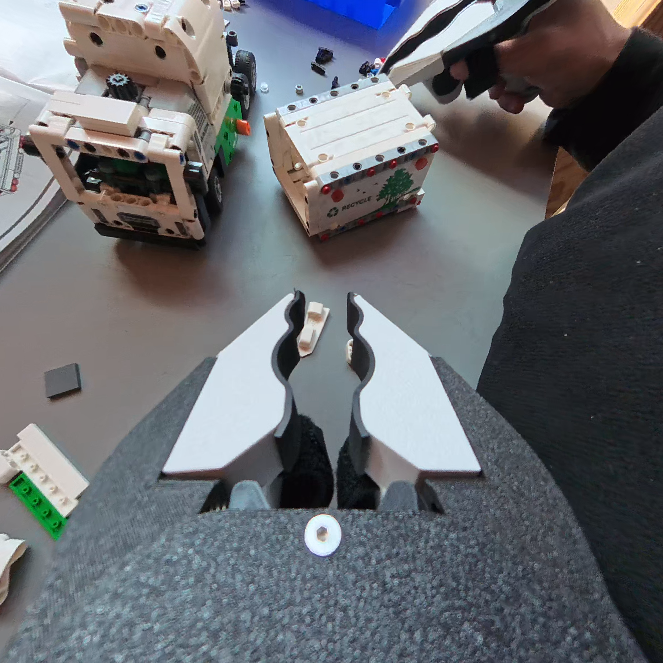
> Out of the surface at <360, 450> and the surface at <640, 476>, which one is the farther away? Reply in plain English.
Farther: the surface at <640, 476>
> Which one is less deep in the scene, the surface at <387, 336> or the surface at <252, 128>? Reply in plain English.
The surface at <387, 336> is nearer the lens.
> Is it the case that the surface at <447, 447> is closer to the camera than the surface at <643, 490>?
yes
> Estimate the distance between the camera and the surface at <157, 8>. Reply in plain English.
I'd estimate 14.8cm.
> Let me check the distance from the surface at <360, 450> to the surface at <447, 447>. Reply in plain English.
That's roughly 2.1cm.
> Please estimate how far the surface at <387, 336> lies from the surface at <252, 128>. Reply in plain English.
26.0cm
